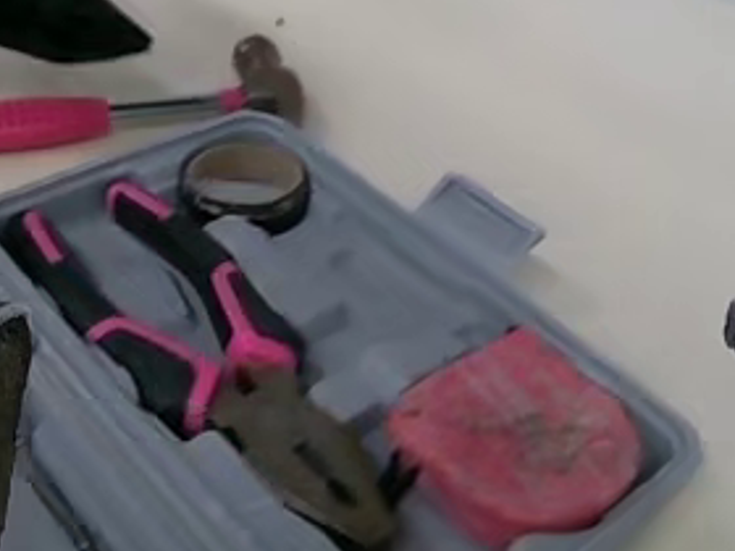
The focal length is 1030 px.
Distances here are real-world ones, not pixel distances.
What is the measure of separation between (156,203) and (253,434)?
0.326ft

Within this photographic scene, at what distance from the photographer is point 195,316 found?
0.302 metres

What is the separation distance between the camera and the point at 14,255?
0.309 meters

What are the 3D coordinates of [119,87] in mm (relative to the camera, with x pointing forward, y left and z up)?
(419, 104, 79)

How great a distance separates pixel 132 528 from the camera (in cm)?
23.7

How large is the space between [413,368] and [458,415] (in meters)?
0.023

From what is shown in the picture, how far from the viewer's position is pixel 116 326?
11.08 inches

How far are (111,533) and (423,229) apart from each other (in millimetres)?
146

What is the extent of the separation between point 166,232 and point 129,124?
9.3 centimetres

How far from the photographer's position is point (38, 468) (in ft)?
0.803

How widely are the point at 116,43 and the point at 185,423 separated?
0.574 ft

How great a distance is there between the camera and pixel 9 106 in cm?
37.4

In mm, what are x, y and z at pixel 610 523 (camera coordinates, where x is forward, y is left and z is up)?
(251, -57, -59)

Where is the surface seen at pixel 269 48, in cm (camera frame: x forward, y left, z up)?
(43.9, 4.4, 9.8)

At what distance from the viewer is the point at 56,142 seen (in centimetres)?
37.5

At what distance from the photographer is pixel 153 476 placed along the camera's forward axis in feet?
0.799

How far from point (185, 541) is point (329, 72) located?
268 millimetres

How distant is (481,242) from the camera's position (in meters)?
0.327
